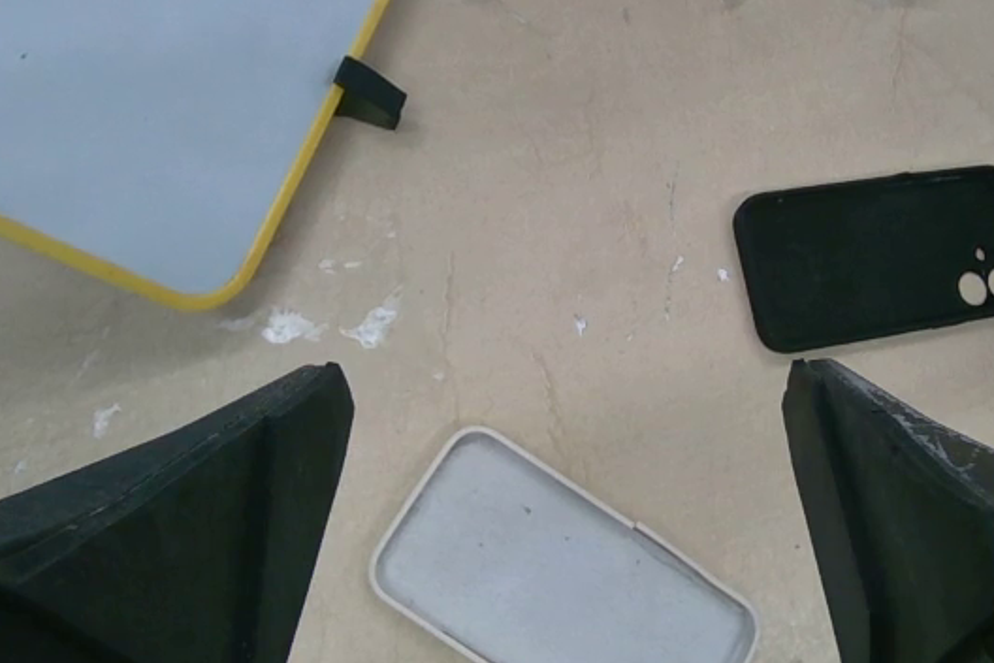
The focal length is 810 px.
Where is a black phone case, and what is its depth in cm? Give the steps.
Position in the image: (857, 251)
Edges: (875, 179), (902, 333)
Apparent span = sqrt((902 - 875)**2 + (333 - 179)**2) = 156 px
Physical span ~ 7.6 cm
Distance = focal length * physical span / apparent span = 810 * 7.6 / 156 = 39.5 cm
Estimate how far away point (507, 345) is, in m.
0.348
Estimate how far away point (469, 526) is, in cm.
32.4
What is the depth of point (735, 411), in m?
0.359
